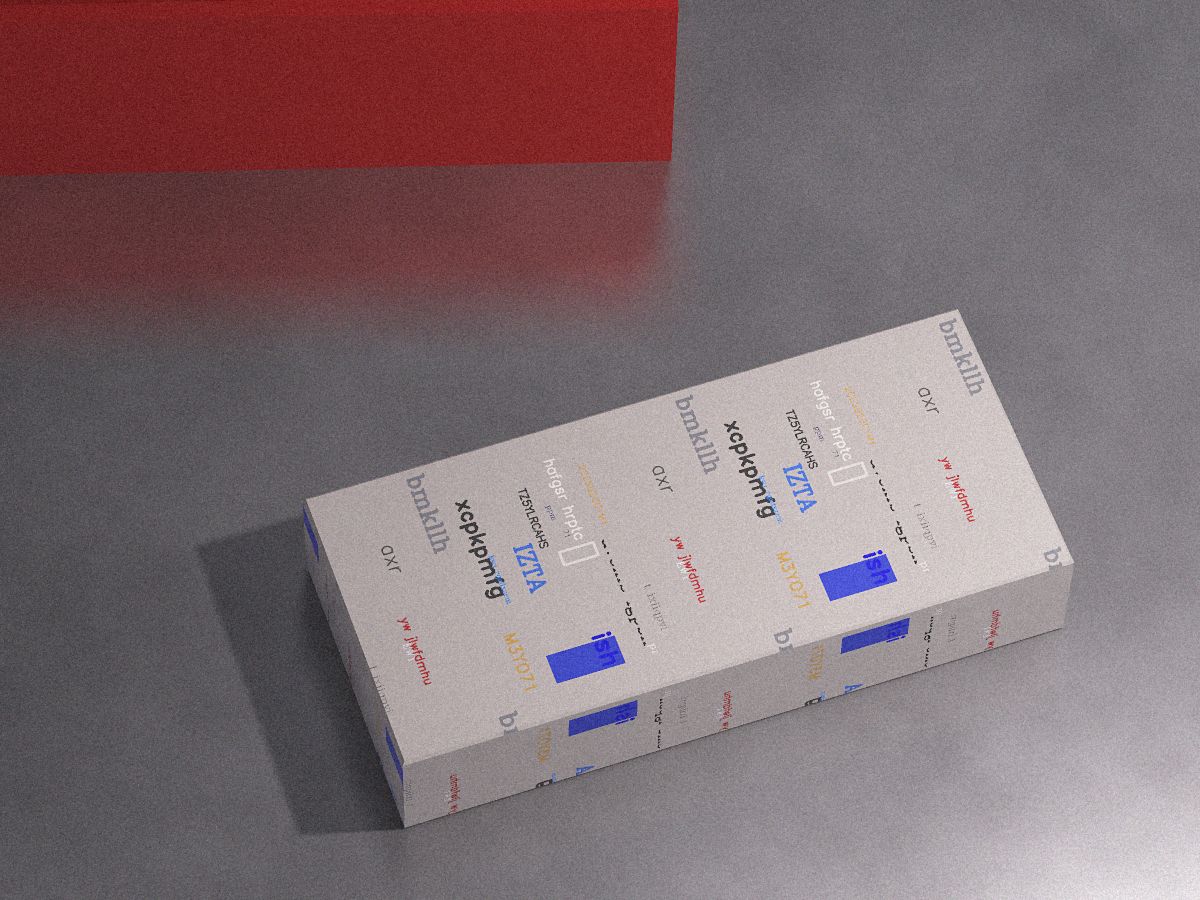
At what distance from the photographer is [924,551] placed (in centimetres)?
144.5

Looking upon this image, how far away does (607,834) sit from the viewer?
144.1cm

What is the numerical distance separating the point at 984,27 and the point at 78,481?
304 millimetres

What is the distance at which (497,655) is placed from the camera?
4.681 ft

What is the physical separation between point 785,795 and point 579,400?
13.7 cm

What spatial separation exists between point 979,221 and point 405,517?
207mm

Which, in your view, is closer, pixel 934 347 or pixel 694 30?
pixel 934 347

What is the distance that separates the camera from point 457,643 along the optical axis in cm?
142.8

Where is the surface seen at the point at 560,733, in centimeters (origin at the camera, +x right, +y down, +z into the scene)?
(-1.1, 7.5, 142.5)

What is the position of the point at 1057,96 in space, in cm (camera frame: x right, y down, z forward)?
(13.4, -10.4, 156.9)

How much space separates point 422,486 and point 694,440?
2.97 inches

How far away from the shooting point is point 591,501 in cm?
145.2

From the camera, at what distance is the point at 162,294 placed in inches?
60.18

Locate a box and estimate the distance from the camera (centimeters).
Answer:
(684, 565), 144.2 centimeters

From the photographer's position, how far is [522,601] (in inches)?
56.51

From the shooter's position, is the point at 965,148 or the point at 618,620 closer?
the point at 618,620

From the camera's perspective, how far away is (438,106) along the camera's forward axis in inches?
60.14
